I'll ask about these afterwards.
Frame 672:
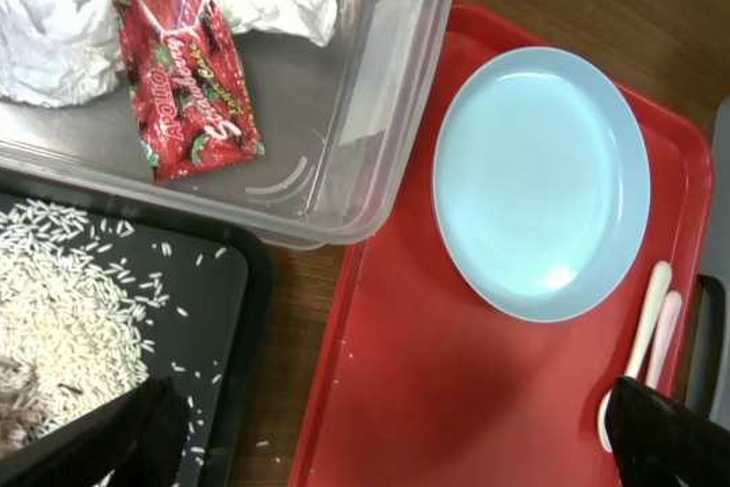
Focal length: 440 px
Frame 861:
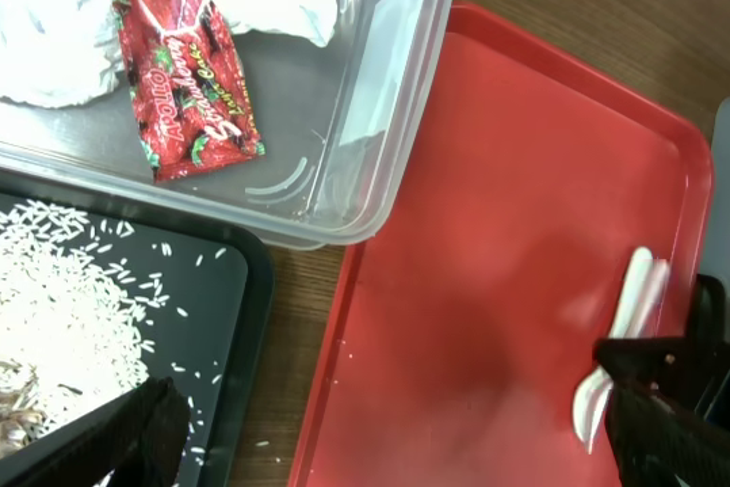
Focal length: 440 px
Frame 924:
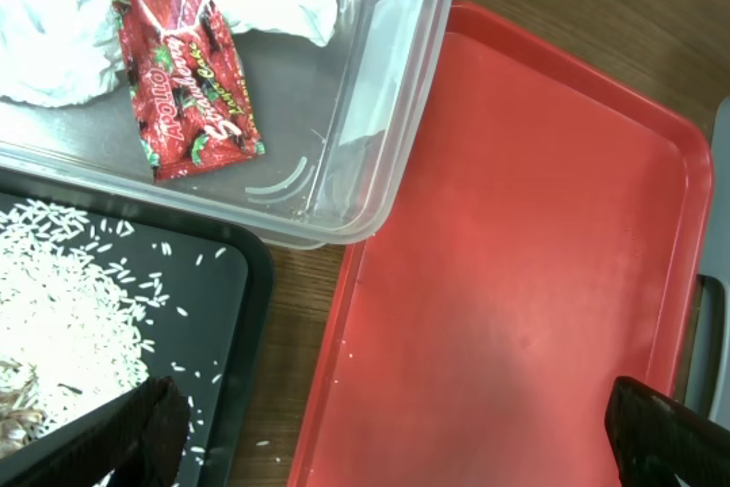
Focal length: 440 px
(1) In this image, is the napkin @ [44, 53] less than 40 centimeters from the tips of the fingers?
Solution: yes
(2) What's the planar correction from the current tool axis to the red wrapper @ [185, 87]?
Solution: left: 10.3 centimeters, up: 4.7 centimeters
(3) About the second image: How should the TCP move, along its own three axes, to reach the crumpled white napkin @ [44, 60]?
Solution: left: 15.3 centimeters, up: 6.1 centimeters, forward: 13.5 centimeters
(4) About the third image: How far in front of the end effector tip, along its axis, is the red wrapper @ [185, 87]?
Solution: 15.5 centimeters
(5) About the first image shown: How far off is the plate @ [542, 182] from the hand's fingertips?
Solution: 25.5 centimeters
